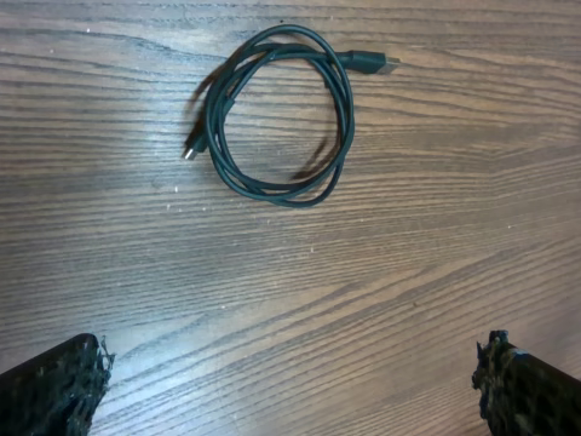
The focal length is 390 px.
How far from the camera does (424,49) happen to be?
269mm

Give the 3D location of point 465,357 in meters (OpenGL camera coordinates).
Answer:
(0.161, -0.129, -0.358)

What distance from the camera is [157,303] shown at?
0.232 m

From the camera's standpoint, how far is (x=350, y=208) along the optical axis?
27.3 cm

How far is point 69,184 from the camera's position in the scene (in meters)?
0.201

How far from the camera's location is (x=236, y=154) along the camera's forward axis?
232 millimetres

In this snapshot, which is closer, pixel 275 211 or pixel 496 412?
pixel 496 412

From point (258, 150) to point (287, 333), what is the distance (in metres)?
0.127

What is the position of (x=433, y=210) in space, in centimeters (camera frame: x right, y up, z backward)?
(11.1, 0.6, -30.4)

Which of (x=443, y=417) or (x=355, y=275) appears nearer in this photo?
(x=355, y=275)

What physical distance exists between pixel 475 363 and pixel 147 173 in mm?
335

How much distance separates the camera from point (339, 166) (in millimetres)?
250

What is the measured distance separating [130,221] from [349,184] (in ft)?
0.459

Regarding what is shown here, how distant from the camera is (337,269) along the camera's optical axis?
10.97 inches

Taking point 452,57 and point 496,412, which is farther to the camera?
point 452,57

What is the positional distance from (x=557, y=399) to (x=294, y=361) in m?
0.227

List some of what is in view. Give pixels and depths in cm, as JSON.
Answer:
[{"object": "coil", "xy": [276, 121], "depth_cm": 23.8}]

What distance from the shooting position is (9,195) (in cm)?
19.1
